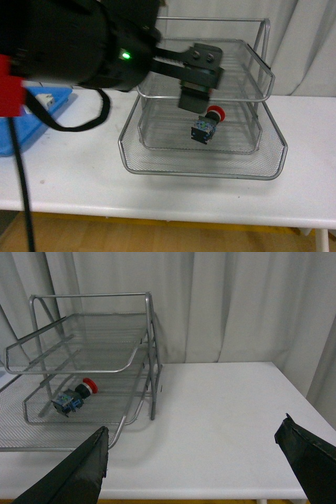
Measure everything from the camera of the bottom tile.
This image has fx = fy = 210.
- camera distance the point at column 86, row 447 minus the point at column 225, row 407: -450mm
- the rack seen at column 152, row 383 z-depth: 499mm
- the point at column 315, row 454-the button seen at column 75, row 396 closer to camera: the point at column 315, row 454
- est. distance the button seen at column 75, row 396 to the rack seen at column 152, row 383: 178mm
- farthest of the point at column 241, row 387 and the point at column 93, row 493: the point at column 241, row 387
